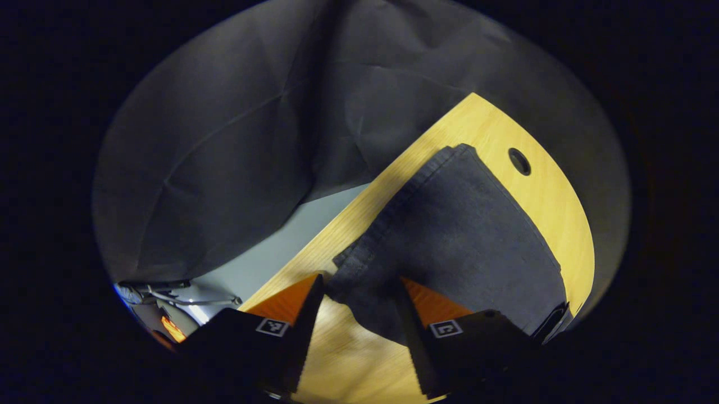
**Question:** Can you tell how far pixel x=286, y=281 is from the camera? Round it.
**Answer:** 15 centimetres

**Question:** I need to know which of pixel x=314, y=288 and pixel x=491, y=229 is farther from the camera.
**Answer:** Pixel x=491, y=229

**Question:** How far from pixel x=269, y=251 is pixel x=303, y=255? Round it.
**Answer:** 96 centimetres

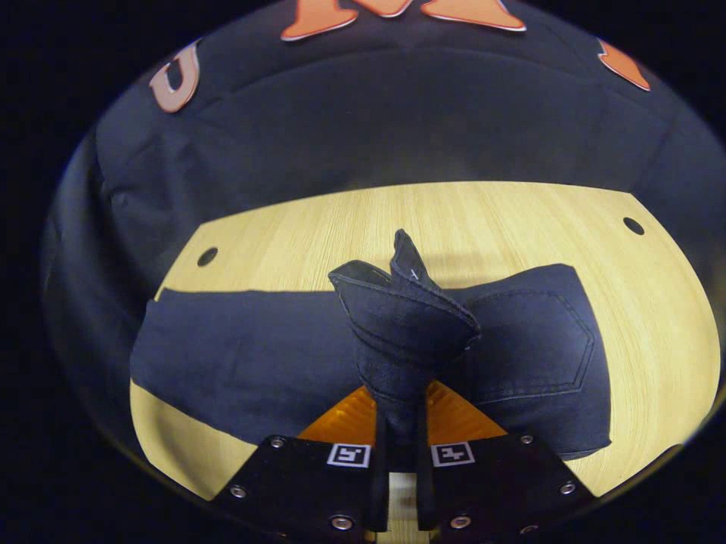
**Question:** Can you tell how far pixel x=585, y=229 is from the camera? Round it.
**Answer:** 29 centimetres

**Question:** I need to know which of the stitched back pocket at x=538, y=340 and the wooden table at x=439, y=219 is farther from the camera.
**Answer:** The wooden table

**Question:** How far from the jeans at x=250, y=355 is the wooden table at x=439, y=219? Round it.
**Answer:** 36 centimetres

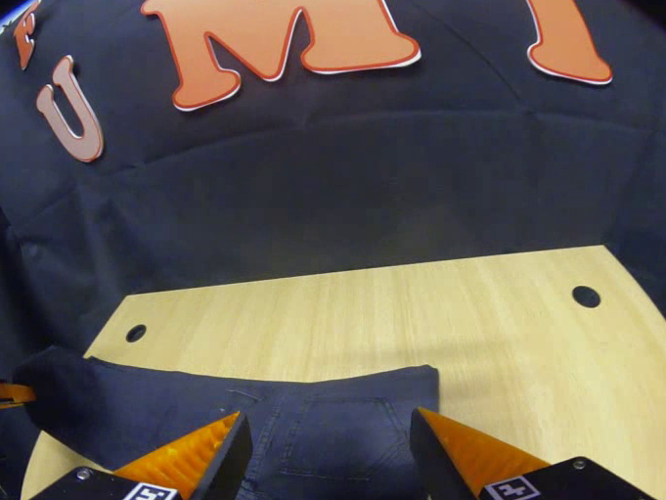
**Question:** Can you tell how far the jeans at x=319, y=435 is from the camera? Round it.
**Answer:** 26 centimetres

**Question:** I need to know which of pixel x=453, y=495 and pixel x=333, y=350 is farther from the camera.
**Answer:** Pixel x=333, y=350

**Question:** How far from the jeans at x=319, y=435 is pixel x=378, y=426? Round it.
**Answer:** 6 centimetres

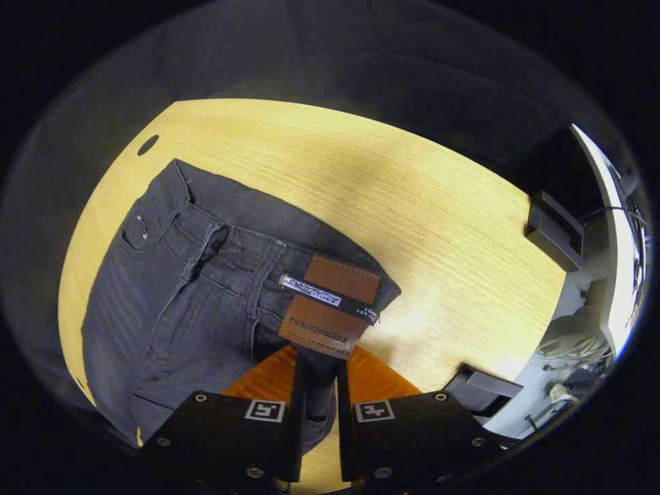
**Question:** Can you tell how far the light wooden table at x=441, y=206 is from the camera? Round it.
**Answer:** 17 centimetres

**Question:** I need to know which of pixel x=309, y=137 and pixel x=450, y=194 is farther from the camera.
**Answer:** Pixel x=309, y=137

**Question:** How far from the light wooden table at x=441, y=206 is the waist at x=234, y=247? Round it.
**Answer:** 17 centimetres

